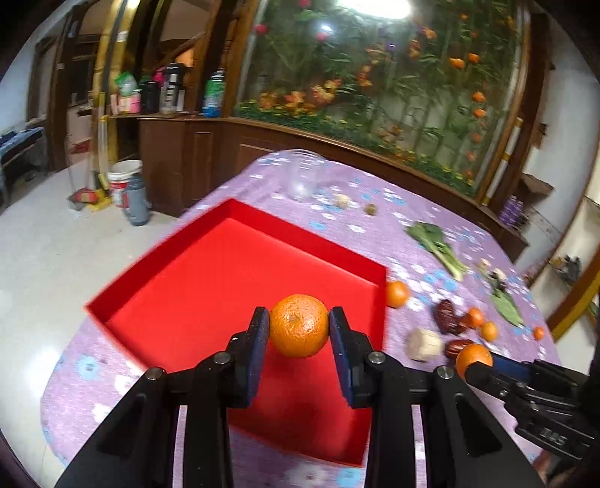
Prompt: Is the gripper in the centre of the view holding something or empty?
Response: It is holding a round orange fruit.

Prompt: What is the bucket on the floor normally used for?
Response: It is normally used for holding or carrying water or other materials.

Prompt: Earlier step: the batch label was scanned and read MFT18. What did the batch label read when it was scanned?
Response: The batch label read MFT18.

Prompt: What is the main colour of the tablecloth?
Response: Light purple

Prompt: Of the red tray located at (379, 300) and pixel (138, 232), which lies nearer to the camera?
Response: The red tray located at (379, 300)

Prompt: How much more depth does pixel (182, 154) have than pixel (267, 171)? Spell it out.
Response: Seventy-one centimetres

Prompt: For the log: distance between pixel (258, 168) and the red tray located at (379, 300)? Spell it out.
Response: Forty-one centimetres

